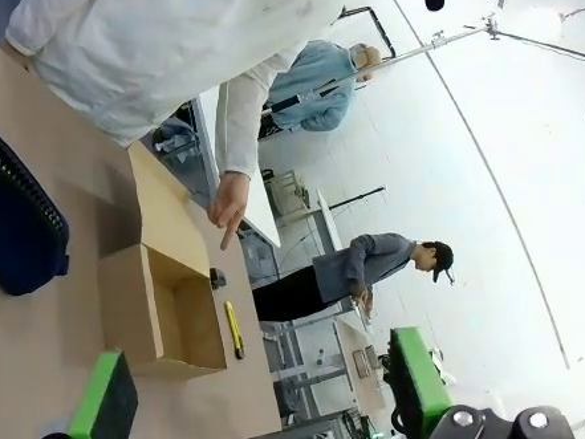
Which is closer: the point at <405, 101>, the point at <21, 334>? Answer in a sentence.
Between the point at <405, 101> and the point at <21, 334>, the one closer to the camera is the point at <21, 334>.
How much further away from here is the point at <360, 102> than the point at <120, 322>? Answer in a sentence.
The point at <360, 102> is more remote from the camera than the point at <120, 322> by 432.1 cm.
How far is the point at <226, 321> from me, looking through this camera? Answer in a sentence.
The point at <226, 321> appears at a camera distance of 113.7 cm.
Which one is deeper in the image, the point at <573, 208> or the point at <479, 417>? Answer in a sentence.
In this photo, of the point at <479, 417> and the point at <573, 208>, the more distant one is the point at <573, 208>.
